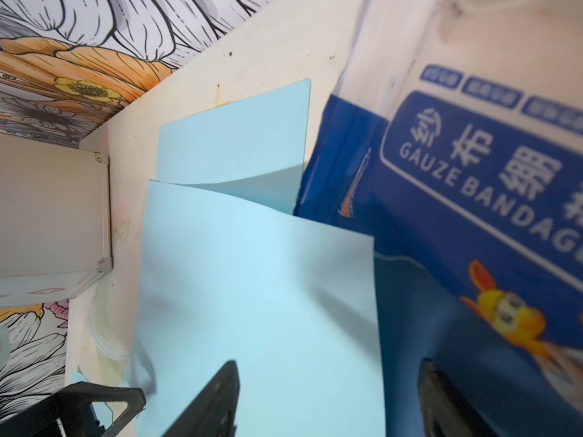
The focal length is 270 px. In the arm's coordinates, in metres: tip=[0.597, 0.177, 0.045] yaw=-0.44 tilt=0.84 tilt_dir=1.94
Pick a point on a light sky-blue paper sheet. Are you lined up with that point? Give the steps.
Light sky-blue paper sheet: pixel (258, 280)
Going straight down, the gripper lands at: (372, 345)
Gap right in the image ≈ -0.079 m
Gap up in the image ≈ 0.019 m
Image right, in the arm's axes = (cos(yaw), sin(yaw)) = (cos(-0.44), sin(-0.44)) = (0.905, -0.426)
Image up, in the arm's axes = (-sin(yaw), cos(yaw)) = (0.426, 0.905)
Move = gap right × image right + gap up × image up = -0.079 × (0.905, -0.426) + 0.019 × (0.426, 0.905) = (-0.063, 0.051) m
Goal = tip + move = (0.597, 0.177) + (-0.063, 0.051) = (0.534, 0.228) m
Distance to move = √((-0.063)² + 0.051²) = 0.081 m
Lined up (within 0.02 m)? 0.081 ≥ 0.02, so no
